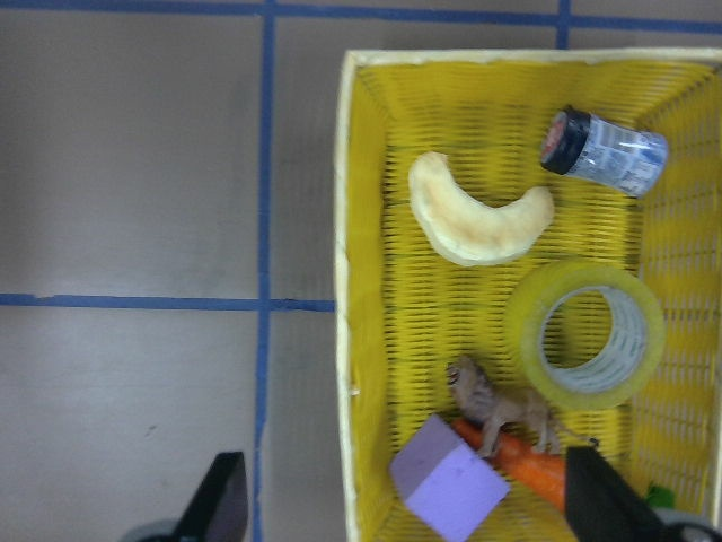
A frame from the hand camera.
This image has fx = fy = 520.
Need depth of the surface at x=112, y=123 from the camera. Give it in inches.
16.3 inches

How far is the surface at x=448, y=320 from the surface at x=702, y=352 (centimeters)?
17.9 centimeters

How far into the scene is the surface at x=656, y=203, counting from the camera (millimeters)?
404 millimeters

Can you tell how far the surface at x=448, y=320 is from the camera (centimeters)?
42.9 centimeters

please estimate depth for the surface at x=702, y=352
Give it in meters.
0.363 meters

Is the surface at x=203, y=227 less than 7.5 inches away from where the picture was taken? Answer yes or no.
no

